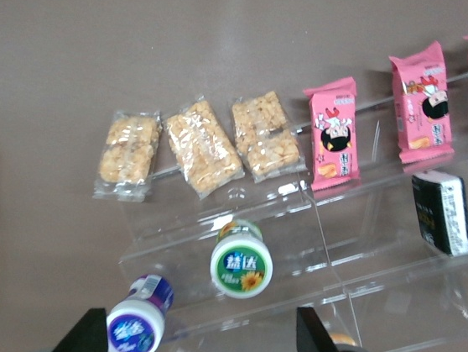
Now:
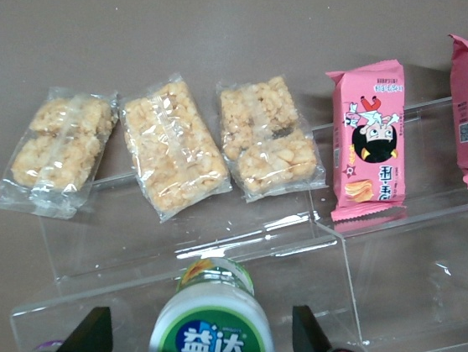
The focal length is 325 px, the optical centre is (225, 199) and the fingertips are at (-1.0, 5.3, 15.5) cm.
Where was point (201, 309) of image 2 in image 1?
[234, 247]
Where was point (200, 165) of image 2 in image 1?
[222, 160]
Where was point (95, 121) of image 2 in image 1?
[149, 134]
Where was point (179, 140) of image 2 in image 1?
[207, 144]
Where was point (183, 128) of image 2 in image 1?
[209, 135]
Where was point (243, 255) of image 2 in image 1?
[255, 217]
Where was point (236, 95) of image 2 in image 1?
[243, 107]
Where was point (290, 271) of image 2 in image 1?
[285, 225]
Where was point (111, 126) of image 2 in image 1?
[158, 134]
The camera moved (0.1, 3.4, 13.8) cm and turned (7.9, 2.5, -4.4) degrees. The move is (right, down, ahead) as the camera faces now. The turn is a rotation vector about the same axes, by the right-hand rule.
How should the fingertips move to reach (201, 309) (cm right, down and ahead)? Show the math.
Same point in image 1: (234, 247)
Lens distortion: small
With the camera's turn undone = (234, 247) rotated by (-7.9, -2.5, 4.4) degrees = (214, 294)
Disparity in y = 294 - 309 = -15 px
Pixels from centre = 294 - 199 = 95 px
Depth = (focal length * move down - pixels from centre * move ahead) / disparity = (325 * 3.4 - 95 * 13.8) / (-15) = (1105 - 1311) / (-15) = -206 / (-15) = 13.7 cm
Right of the camera = (x - centre x) * depth / focal length = (201 - 225) * 13.7 / 325 = -1.0 cm
Down from the camera = (y - centre y) * depth / focal length = (309 - 199) * 13.7 / 325 = 4.6 cm
Offset = (right, down, depth) - fingertips = (-1.0, 4.6, 13.7) - (-1.0, 5.3, 15.5) = (0.0, -0.7, -1.8) cm
Between the fingers? yes
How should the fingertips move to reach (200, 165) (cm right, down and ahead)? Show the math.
Same point in image 1: (222, 160)
Lens distortion: small
With the camera's turn undone = (222, 160) rotated by (-7.9, -2.5, 4.4) degrees = (209, 204)
Disparity in y = 204 - 165 = 39 px
Pixels from centre = 204 - 199 = 5 px
Depth = (focal length * move down - pixels from centre * move ahead) / disparity = (325 * 3.4 - 5 * 13.8) / 39 = (1105 - 69) / 39 = 1036 / 39 = 26.6 cm
Right of the camera = (x - centre x) * depth / focal length = (200 - 225) * 26.6 / 325 = -2.0 cm
Down from the camera = (y - centre y) * depth / focal length = (165 - 199) * 26.6 / 325 = -2.8 cm
Offset = (right, down, depth) - fingertips = (-2.0, -2.8, 26.6) - (-1.0, 5.3, 15.5) = (-1.0, -8.1, 11.1) cm
Between the fingers? no
